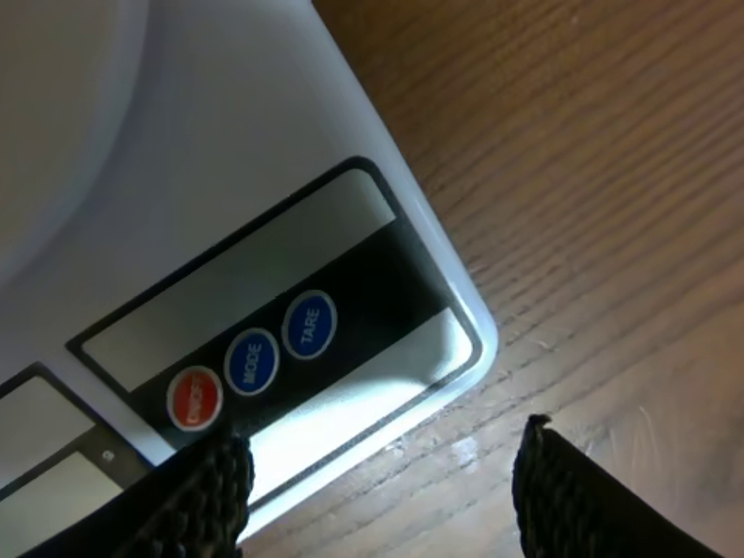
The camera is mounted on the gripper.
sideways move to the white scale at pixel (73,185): Left: 5 centimeters
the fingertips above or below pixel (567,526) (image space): Above
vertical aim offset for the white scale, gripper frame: Up: 5 centimeters
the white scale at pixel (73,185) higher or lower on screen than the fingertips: Higher
